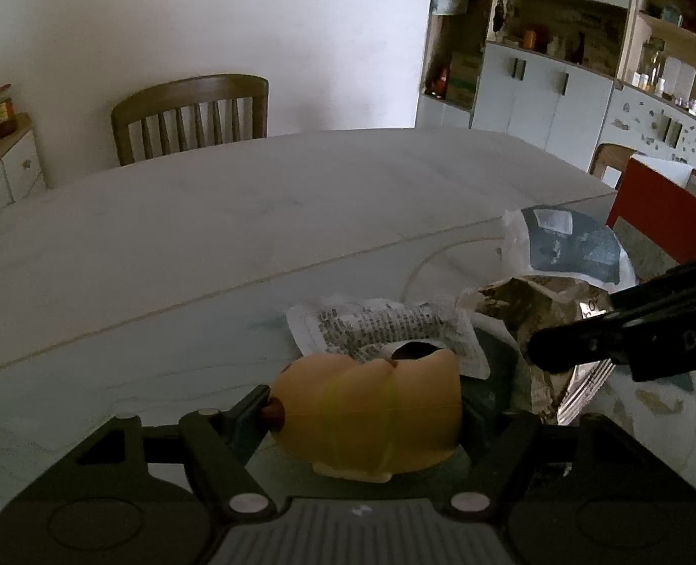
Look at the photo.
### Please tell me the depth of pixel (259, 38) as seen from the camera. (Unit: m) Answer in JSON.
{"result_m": 0.89}

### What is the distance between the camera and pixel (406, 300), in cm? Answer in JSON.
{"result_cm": 24}

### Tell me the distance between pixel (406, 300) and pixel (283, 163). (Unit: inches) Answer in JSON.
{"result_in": 10}

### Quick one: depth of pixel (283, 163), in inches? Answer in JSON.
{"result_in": 16}

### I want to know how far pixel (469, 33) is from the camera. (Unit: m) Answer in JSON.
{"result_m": 2.26}

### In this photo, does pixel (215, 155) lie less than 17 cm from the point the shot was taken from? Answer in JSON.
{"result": false}

